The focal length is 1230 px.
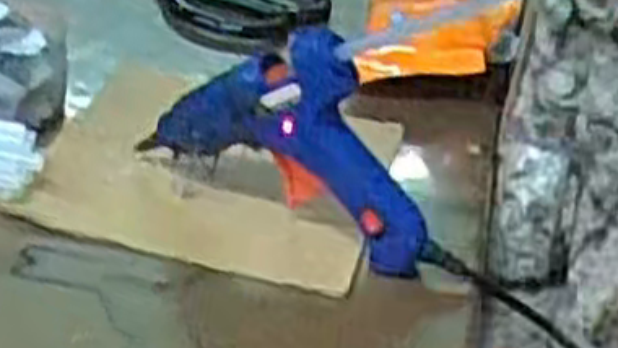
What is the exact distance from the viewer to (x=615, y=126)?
21.28 inches

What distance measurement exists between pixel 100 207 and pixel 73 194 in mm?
17

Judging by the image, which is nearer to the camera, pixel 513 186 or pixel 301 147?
pixel 301 147

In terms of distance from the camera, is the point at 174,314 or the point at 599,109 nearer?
the point at 174,314

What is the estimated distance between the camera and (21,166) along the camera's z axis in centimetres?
55.2

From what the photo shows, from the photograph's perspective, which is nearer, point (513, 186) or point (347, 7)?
point (513, 186)

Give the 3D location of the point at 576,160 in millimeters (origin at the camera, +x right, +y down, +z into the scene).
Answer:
(126, -6, 583)

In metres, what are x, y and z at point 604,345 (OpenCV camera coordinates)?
(0.138, 0.080, 0.577)

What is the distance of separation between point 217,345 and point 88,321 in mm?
53

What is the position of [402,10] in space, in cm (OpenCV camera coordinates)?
(6.0, -10.4, 78.7)

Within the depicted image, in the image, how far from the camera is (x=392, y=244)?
0.53m

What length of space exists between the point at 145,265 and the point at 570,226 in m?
0.21

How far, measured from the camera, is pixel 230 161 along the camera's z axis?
1.890 ft

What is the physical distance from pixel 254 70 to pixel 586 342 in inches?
8.06

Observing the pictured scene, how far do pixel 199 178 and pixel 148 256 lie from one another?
0.225ft

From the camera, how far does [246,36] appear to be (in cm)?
76.3

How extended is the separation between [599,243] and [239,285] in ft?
0.57

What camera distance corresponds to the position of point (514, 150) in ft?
2.08

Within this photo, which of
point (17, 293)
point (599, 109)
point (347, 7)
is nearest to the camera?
point (17, 293)

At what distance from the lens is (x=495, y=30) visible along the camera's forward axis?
0.66m

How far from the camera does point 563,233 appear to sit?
0.61 metres

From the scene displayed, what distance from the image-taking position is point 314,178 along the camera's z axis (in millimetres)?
541

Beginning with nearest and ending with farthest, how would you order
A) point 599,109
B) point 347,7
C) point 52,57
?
point 599,109, point 52,57, point 347,7
